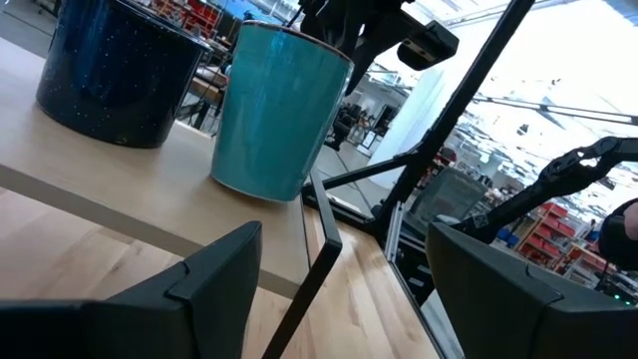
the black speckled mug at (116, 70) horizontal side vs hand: left
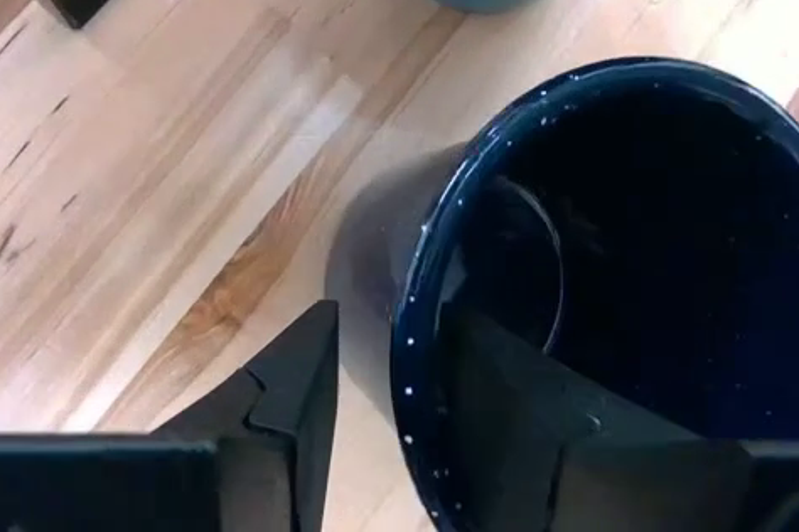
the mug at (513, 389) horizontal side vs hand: right
